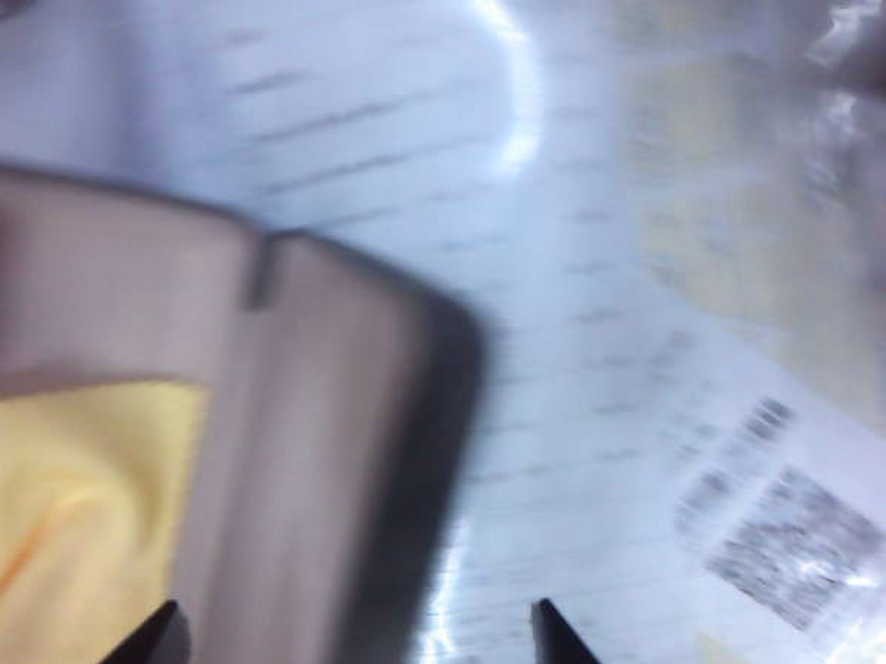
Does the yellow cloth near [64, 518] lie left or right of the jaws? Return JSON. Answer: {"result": "left"}
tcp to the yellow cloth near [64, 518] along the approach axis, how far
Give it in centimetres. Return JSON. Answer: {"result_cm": 4.9}
